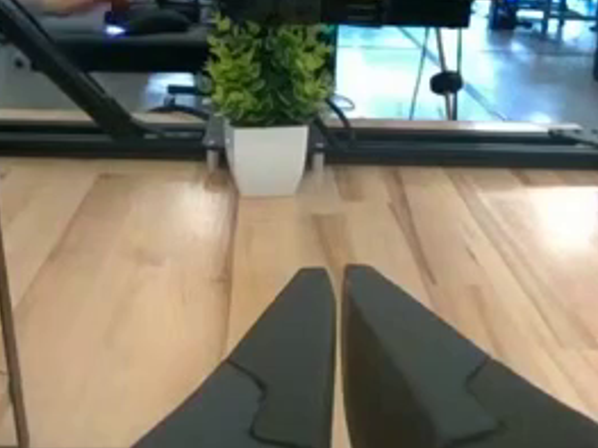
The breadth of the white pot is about 6.9 cm.
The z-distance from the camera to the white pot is 68.1 cm.
